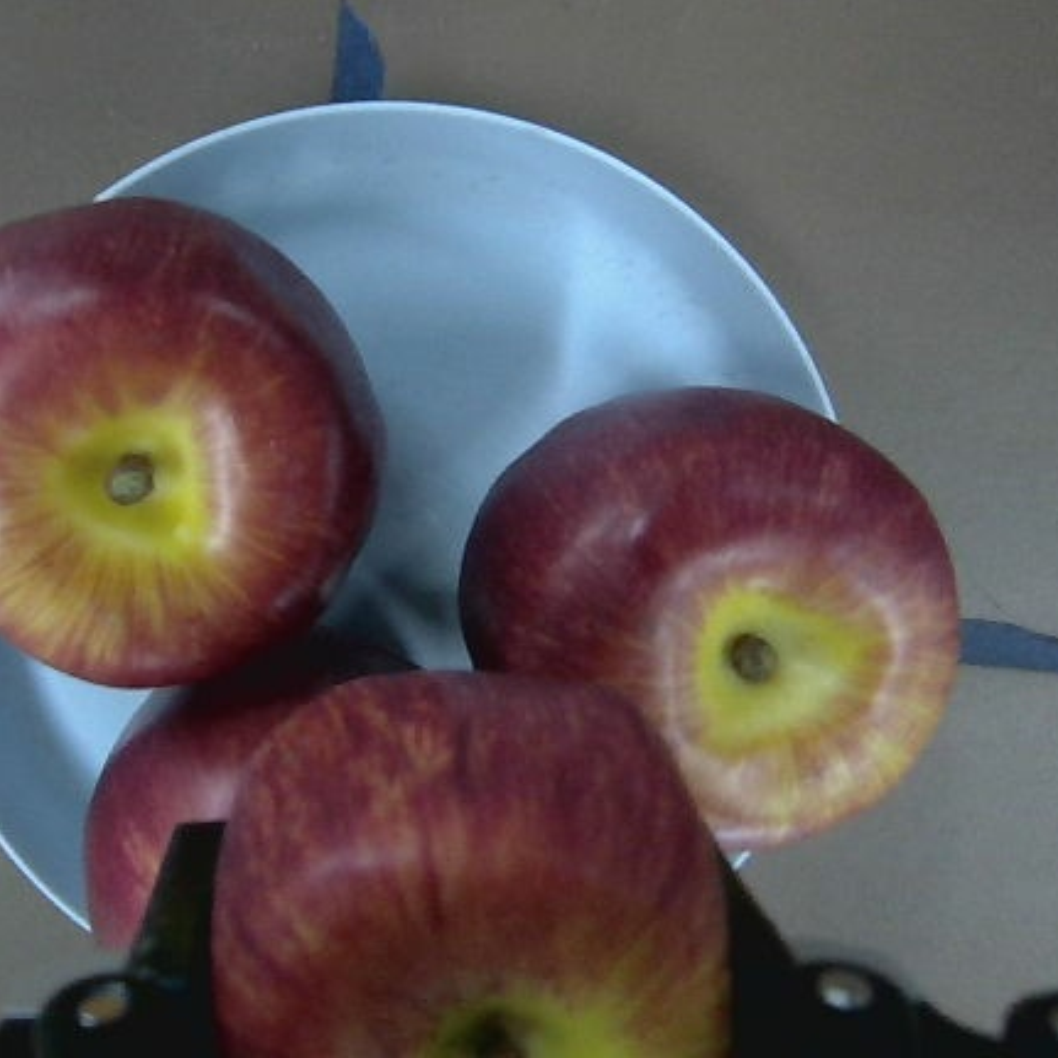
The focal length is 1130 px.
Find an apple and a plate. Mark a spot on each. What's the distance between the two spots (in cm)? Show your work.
Apple: pixel (138, 418), depth ≈ 16.2 cm
Plate: pixel (514, 278), depth ≈ 22.4 cm
Offset in the image plane ≈ 6.9 cm
Depth offset = 22.4 - 16.2 = 6.2 cm
Total distance = √(offset in the image plane² + depth offset²) = √(6.9² + 6.2²) = 9.3 cm
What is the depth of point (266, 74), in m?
0.220
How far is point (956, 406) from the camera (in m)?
0.234
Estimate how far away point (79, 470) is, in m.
0.163
